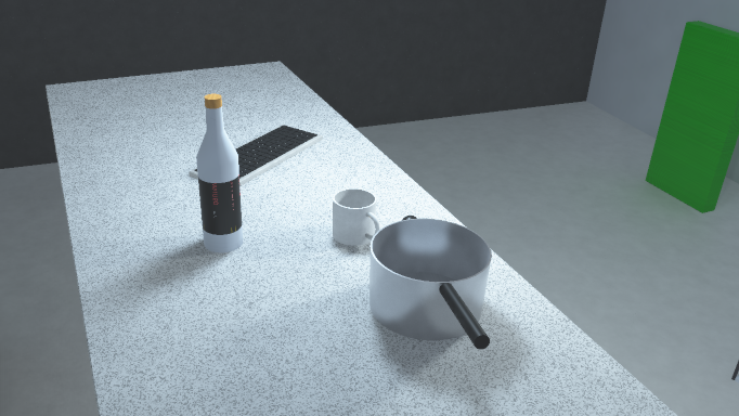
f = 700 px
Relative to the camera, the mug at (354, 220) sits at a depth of 1.35 metres.
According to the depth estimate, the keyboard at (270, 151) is 1.71 metres from the camera.
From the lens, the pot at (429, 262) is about 1.29 metres away.
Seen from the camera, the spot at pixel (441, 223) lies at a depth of 1.25 metres.
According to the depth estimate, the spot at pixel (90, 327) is 1.12 metres from the camera.
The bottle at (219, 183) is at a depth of 1.26 metres.
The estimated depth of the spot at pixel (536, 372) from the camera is 1.08 metres.
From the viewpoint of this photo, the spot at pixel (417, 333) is 1.13 metres away.
